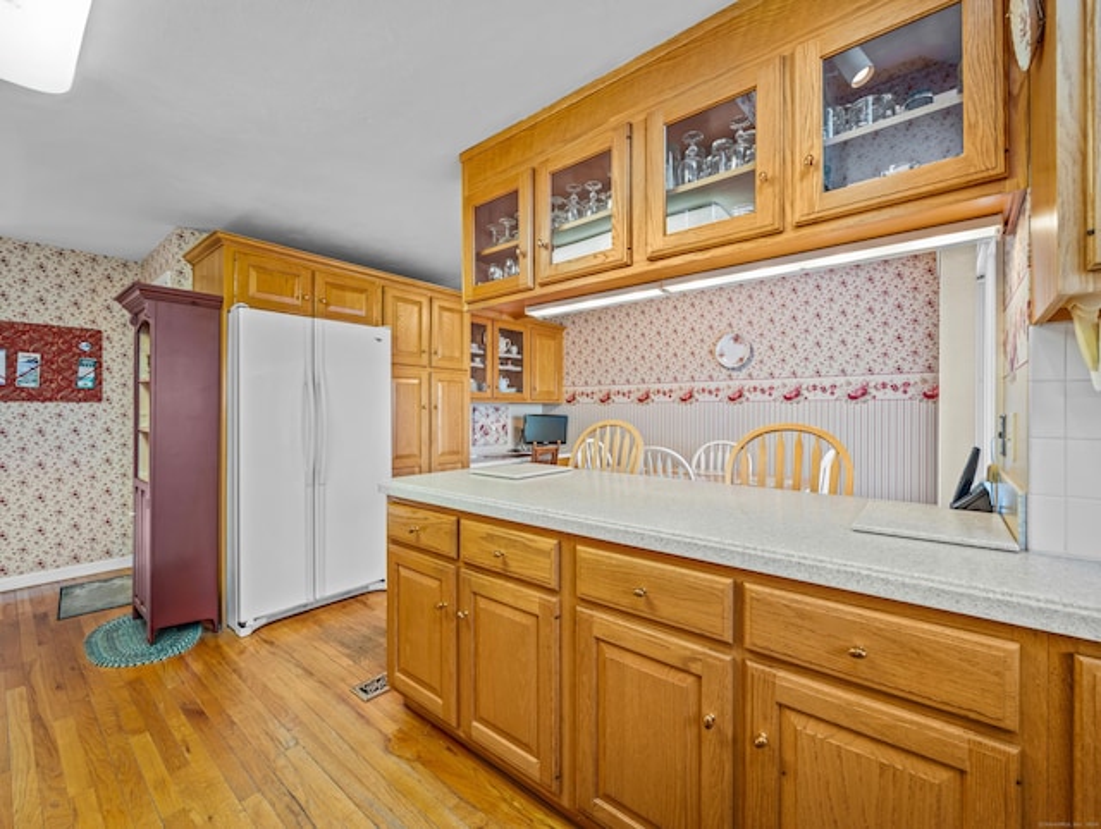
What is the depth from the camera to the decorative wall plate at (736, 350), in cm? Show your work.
Edges: (714, 352), (753, 352)
Physical size across the line of sight ≈ 30.8 cm
Size in the image = 753 - 714 = 39 px
Focal length ≈ 510 px
Depth = focal length * physical size / size in the image = 510 * 30.8 / 39 = 402.8 cm
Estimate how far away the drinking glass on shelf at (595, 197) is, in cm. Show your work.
Edges: (594, 179), (594, 216)
Physical size across the line of sight ≈ 13.8 cm
Size in the image = 216 - 179 = 37 px
Depth = focal length * physical size / size in the image = 510 * 13.8 / 37 = 190.2 cm
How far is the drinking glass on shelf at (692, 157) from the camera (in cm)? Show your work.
Edges: (693, 130), (692, 182)
Physical size across the line of sight ≈ 17.2 cm
Size in the image = sqrt((693 - 692)^2 + (182 - 130)^2) = 52 px
Depth = focal length * physical size / size in the image = 510 * 17.2 / 52 = 168.7 cm
